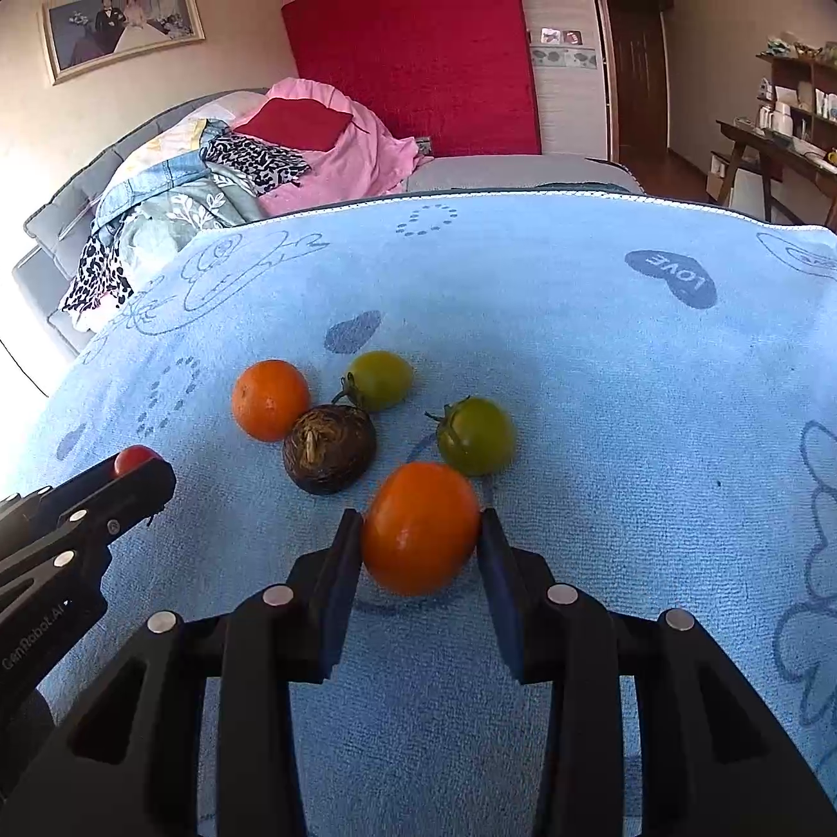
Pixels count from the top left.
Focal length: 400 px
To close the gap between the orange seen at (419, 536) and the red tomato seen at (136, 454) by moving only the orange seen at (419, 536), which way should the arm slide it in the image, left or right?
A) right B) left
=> B
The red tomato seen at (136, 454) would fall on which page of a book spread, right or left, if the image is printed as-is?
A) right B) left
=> B
